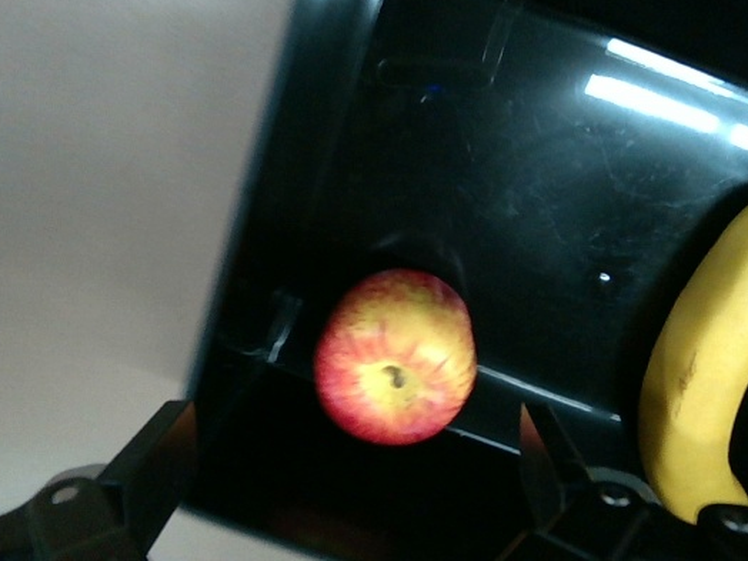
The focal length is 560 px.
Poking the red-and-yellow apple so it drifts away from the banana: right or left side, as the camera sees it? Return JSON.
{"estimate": "right"}
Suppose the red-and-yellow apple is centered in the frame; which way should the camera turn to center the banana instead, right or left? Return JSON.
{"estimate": "right"}
